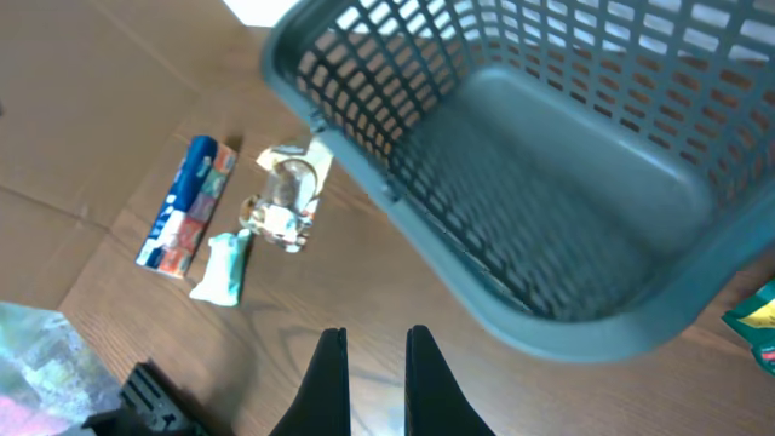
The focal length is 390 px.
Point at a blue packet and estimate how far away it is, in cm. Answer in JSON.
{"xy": [181, 199], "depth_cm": 71.2}
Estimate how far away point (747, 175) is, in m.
0.338
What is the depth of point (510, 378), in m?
0.442
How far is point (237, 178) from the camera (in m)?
0.772
